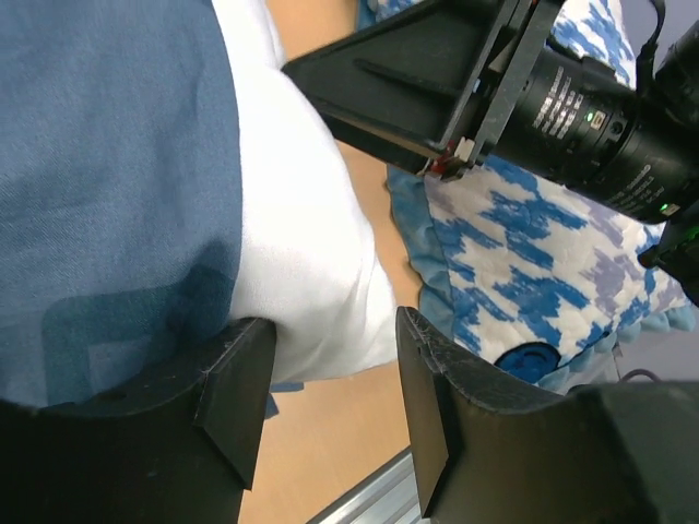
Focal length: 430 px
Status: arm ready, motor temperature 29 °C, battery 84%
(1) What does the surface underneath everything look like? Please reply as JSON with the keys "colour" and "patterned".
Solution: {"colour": "light orange-tan", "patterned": false}
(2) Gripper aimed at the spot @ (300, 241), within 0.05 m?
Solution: yes
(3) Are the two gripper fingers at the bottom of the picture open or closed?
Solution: Open, with a gap between
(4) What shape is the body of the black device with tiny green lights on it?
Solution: It is roughly cylindrical, like a tube.
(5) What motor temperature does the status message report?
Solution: 29 °C
